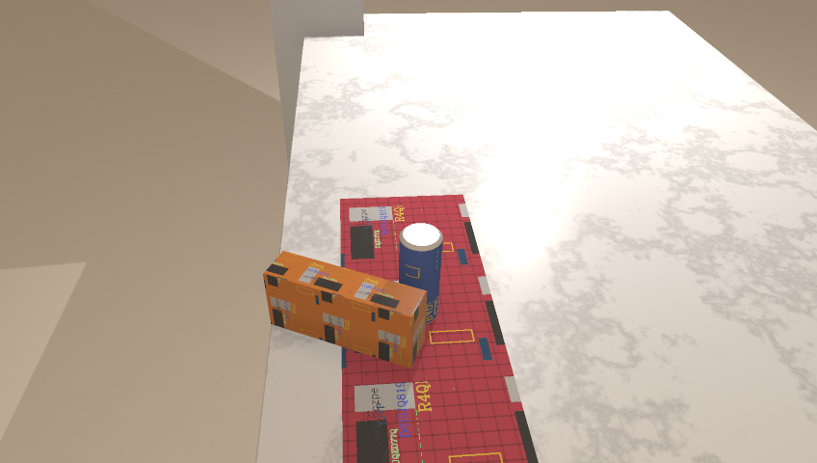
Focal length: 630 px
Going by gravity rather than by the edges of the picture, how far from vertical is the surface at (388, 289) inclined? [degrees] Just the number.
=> 90
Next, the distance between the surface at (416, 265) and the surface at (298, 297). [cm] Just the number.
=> 15
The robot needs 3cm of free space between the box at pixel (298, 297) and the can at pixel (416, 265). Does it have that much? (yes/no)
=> no
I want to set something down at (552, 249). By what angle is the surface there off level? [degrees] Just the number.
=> 0
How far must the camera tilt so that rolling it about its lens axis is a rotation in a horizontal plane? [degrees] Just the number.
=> 52
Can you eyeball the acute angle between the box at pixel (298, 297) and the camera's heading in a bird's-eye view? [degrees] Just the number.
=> 70
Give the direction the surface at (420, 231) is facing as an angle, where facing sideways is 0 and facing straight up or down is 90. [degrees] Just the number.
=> 90
